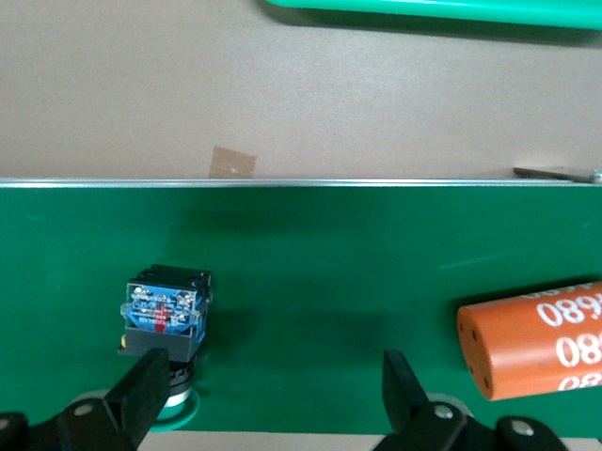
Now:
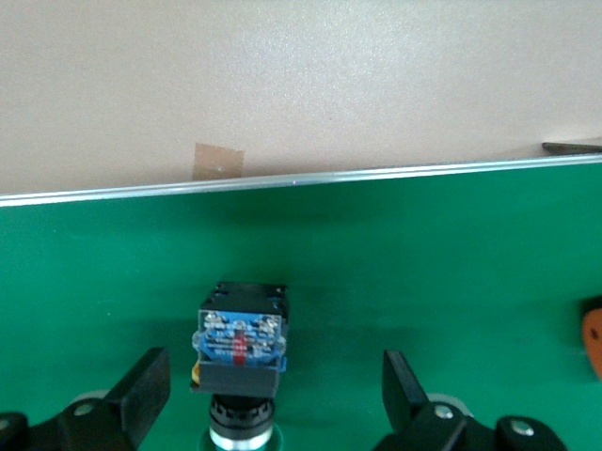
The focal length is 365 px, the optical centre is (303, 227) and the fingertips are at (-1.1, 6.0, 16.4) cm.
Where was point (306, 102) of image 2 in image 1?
[313, 118]
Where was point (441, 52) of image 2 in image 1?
[432, 84]
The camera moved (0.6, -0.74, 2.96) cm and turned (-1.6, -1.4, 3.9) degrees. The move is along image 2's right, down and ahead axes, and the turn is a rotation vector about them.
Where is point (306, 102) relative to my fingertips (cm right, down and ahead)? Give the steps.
Match in image 1: (313, 118)
Lens distortion: small
Without the rotation = (313, 118) rotated by (1.6, 1.4, -3.9) degrees = (314, 106)
Parallax in x = 314 - 306 = 8 px, too small to triangulate
Depth ≈ 20.7 cm
Right of the camera = (x - centre x) * depth / focal length = (306 - 303) * 20.7 / 365 = 0.2 cm
Down from the camera = (y - centre y) * depth / focal length = (102 - 227) * 20.7 / 365 = -7.1 cm
From the fingertips = (right, down, depth) - fingertips = (0.2, -7.1, 20.7) - (-1.1, 6.0, 16.4) = (1.3, -13.1, 4.3) cm
Between the fingers? no
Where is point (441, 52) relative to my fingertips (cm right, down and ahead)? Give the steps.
Match in image 1: (432, 84)
Lens distortion: small, but there's too little parallax to triangulate reliably
Depth ≈ 19.7 cm
Right of the camera ≈ 7.5 cm
Down from the camera ≈ -9.6 cm
From the fingertips = (right, down, depth) - fingertips = (7.5, -9.6, 19.7) - (-1.1, 6.0, 16.4) = (8.6, -15.6, 3.3) cm
Between the fingers? no
